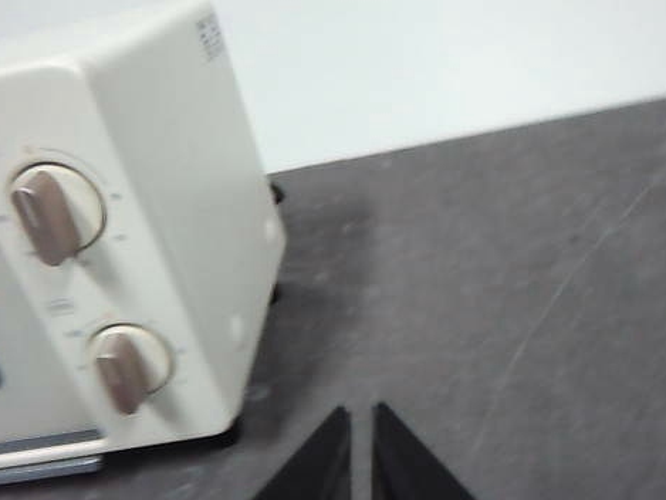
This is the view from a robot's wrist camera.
Operator: Estimate depth: pixel [111, 210].
Robot: 254 millimetres.
Operator: Between pixel [142, 186] and pixel [648, 192], which is nearer the lens?
Robot: Pixel [142, 186].
Operator: Find the distance between pixel [443, 385] and the camera.
Robot: 339 millimetres.
Operator: Looking at this photo, what's the depth of pixel [148, 395]?
Robot: 295 millimetres.
